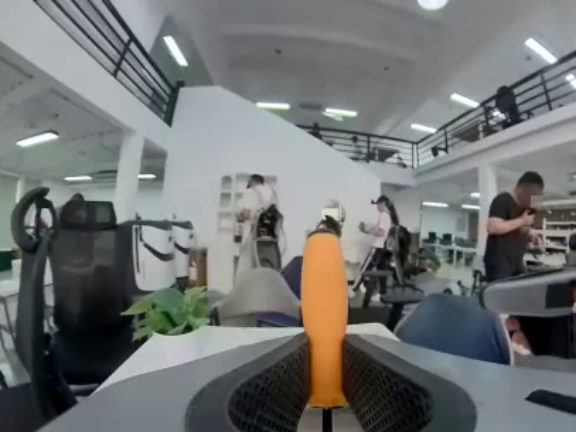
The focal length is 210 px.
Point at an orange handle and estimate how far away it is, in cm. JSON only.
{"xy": [323, 286], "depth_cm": 10.8}
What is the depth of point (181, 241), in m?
2.739
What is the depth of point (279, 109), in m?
6.498
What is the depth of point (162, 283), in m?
2.243
